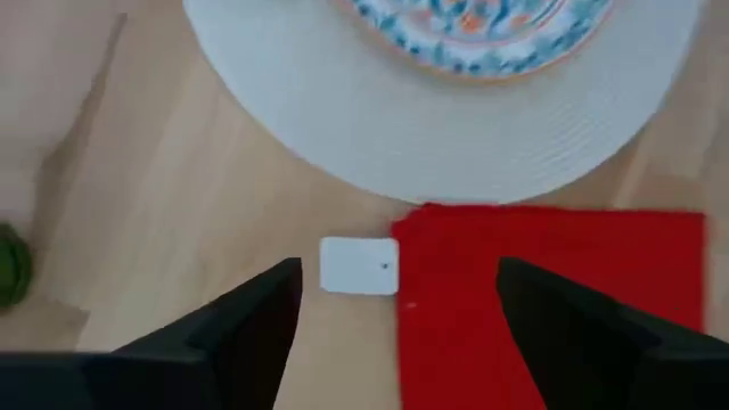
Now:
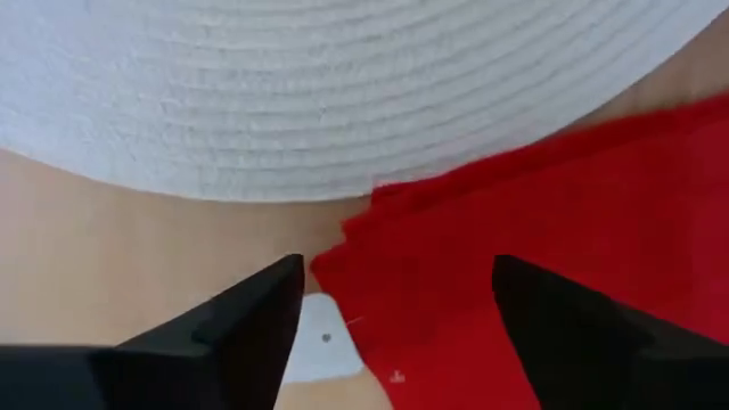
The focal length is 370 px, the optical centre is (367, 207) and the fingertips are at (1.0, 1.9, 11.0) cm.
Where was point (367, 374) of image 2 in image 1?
[393, 301]
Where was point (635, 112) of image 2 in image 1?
[564, 206]
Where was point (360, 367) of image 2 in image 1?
[394, 291]
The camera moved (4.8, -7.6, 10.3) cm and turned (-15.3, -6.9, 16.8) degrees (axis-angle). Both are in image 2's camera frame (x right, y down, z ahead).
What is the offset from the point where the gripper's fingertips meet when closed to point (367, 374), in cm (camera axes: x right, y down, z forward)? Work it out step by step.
In image 1: (393, 301)
Lens distortion: small
With the camera's turn undone = (393, 301) rotated by (15.3, 6.9, -16.8) degrees = (448, 184)
Disparity in y = 184 − 374 = -190 px
Pixels from centre = 184 − 207 = -23 px
Depth = (focal length × move down − pixels from centre × move ahead) / disparity = (370 × (-7.6) − (-23) × 10.3) / (-190) = (-2812 − (-236.9)) / (-190) = -2575.1 / (-190) = 13.6 cm
Right of the camera = (x − centre x) × depth / focal length = (367 − 367) × 13.6 / 370 = 0.0 cm
Down from the camera = (y − centre y) × depth / focal length = (374 − 207) × 13.6 / 370 = 6.1 cm
Offset = (right, down, depth) − fingertips = (0.0, 6.1, 13.6) − (1.0, 1.9, 11.0) = (-1.0, 4.2, 2.6) cm
Between the fingers? no
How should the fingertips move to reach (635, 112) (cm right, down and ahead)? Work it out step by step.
In image 1: (564, 206)
Lens distortion: small
With the camera's turn undone = (564, 206) rotated by (15.3, 6.9, -16.8) degrees = (614, 28)
Disparity in y = 28 − 112 = -84 px
Pixels from centre = 28 − 207 = -179 px
Depth = (focal length × move down − pixels from centre × move ahead) / disparity = (370 × (-7.6) − (-179) × 10.3) / (-84) = (-2812 − (-1843.7)) / (-84) = -968.3 / (-84) = 11.5 cm
Right of the camera = (x − centre x) × depth / focal length = (635 − 367) × 11.5 / 370 = 8.3 cm
Down from the camera = (y − centre y) × depth / focal length = (112 − 207) × 11.5 / 370 = -3.0 cm
Offset = (right, down, depth) − fingertips = (8.3, -3.0, 11.5) − (1.0, 1.9, 11.0) = (7.3, -4.9, 0.5) cm
Between the fingers? no
